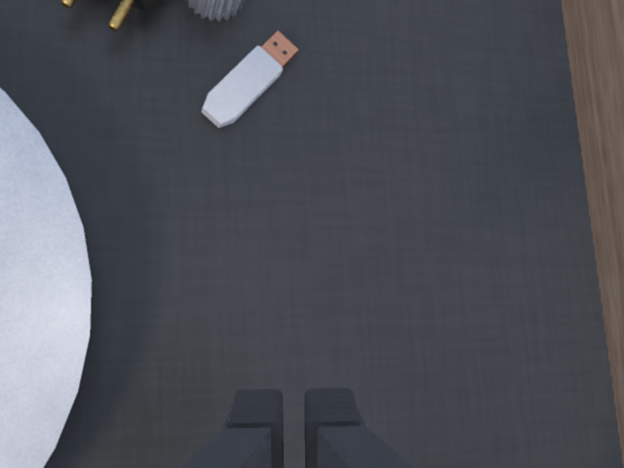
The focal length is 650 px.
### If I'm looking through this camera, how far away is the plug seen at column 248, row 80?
0.262 meters

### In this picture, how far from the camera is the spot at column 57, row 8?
0.254 meters

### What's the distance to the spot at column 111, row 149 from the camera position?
0.249 meters

